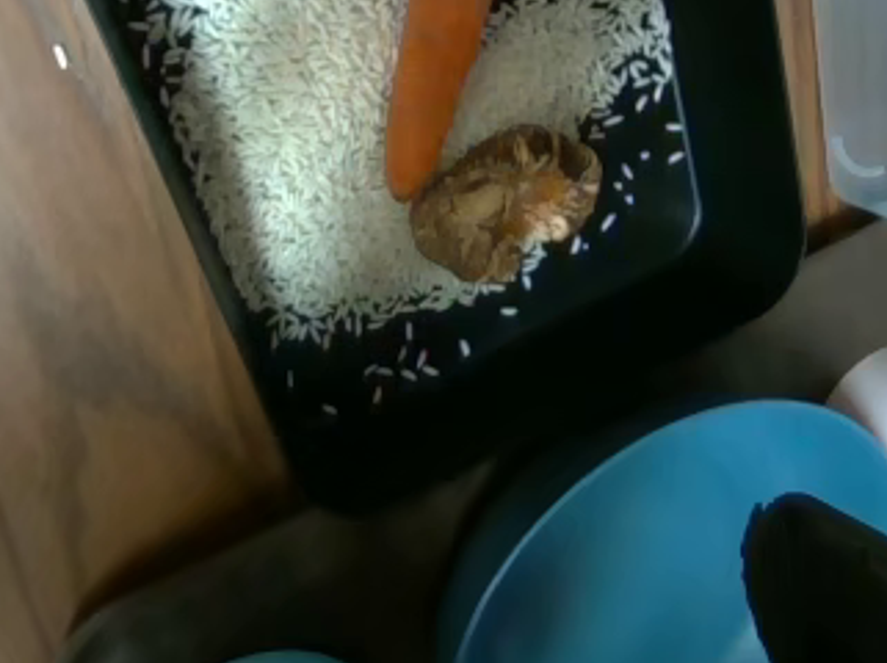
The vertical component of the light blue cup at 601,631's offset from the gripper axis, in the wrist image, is 24.6 cm down.
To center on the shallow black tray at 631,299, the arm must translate right.
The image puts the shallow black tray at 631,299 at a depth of 32.7 cm.
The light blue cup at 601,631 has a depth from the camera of 37.7 cm.
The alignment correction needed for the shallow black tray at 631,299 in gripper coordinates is 11.1 cm right and 9.5 cm down.
